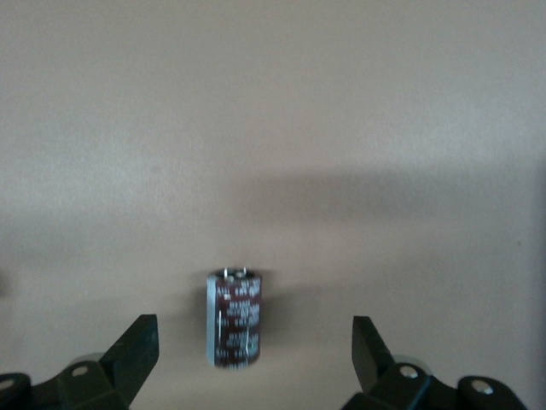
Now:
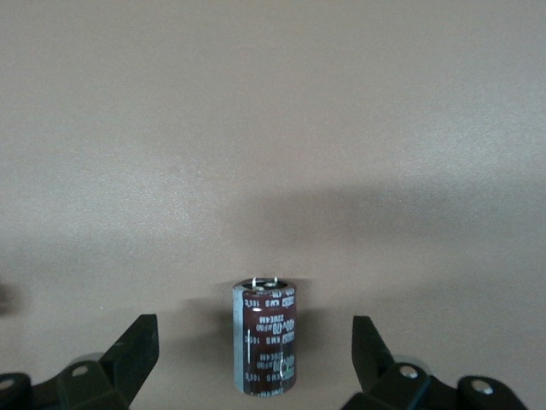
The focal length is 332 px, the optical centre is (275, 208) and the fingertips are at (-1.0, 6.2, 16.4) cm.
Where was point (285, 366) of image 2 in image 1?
[250, 344]
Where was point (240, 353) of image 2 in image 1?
[212, 332]
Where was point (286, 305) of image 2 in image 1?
[252, 293]
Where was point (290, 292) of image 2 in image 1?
[256, 281]
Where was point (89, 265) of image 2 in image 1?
[75, 252]
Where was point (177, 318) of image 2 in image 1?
[156, 302]
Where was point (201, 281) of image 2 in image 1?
[179, 270]
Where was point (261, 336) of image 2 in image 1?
[230, 319]
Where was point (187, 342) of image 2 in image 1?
[165, 323]
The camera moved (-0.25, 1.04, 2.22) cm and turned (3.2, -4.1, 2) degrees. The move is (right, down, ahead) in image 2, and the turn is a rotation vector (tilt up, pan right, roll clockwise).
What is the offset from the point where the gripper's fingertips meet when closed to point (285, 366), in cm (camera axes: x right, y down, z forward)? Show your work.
In image 1: (250, 344)
Lens distortion: small
Corrected for the turn = (250, 344) rotated by (-3.2, 4.1, -2) degrees = (279, 366)
Parallax in x = 279 - 285 = -6 px, too small to triangulate
Depth: about 14.6 cm
Right of the camera = (x - centre x) * depth / focal length = (285 - 275) * 14.6 / 332 = 0.4 cm
Down from the camera = (y - centre y) * depth / focal length = (366 - 208) * 14.6 / 332 = 6.9 cm
Offset = (right, down, depth) - fingertips = (0.4, 6.9, 14.6) - (-1.0, 6.2, 16.4) = (1.4, 0.7, -1.8) cm
Between the fingers? yes
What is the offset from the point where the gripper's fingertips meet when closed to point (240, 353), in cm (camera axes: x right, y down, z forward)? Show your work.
In image 1: (212, 332)
Lens distortion: small
Corrected for the turn = (212, 332) rotated by (-3.2, 4.1, -2) degrees = (240, 354)
Parallax in y = 354 - 353 = 1 px, too small to triangulate
Depth: about 14.7 cm
Right of the camera = (x - centre x) * depth / focal length = (240 - 275) * 14.7 / 332 = -1.5 cm
Down from the camera = (y - centre y) * depth / focal length = (353 - 208) * 14.7 / 332 = 6.4 cm
Offset = (right, down, depth) - fingertips = (-1.5, 6.4, 14.7) - (-1.0, 6.2, 16.4) = (-0.5, 0.2, -1.7) cm
Between the fingers? yes
